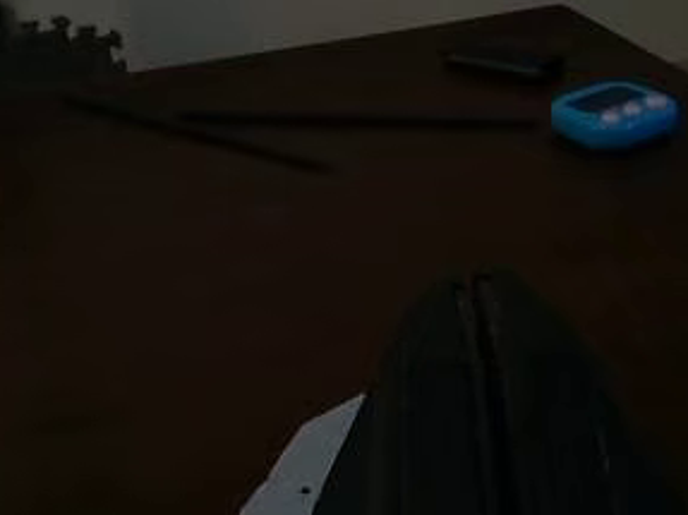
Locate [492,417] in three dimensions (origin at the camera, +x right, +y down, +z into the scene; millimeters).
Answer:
(12, 13, 84)

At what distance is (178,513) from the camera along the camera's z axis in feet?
1.080

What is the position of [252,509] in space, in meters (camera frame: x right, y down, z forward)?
(-0.027, 0.076, 0.307)

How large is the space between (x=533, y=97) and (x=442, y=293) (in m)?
0.534

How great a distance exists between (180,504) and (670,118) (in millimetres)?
354

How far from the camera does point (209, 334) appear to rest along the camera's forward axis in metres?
0.416

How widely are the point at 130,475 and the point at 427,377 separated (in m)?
0.279

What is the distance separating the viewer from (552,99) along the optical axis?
0.609 m

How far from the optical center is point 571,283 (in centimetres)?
42.8

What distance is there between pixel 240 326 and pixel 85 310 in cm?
7.5

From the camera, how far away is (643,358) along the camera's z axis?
379 mm

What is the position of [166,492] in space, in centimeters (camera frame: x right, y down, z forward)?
(-5.9, 7.8, 33.9)

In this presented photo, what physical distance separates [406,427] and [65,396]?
32.8 cm

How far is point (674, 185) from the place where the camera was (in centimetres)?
50.0

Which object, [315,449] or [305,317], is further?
[305,317]

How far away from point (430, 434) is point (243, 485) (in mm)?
267

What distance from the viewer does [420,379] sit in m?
0.087

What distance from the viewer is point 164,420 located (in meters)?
0.372

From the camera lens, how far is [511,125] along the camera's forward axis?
581 millimetres
